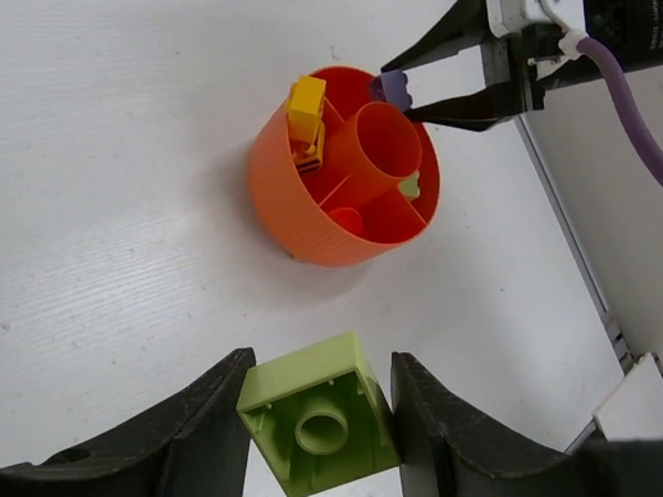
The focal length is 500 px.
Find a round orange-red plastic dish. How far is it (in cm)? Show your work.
Pixel: (328, 232)
Edges: (277, 242), (404, 115)
Span in the image = √((404 - 277)² + (242 - 115)²) = 180 px
Real span ≈ 14.0 cm
Distance = focal length · real span / span in the image = 500 · 14.0 / 180 = 38.9 cm
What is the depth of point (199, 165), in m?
0.413
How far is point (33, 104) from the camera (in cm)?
35.3
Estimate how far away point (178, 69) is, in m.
0.420
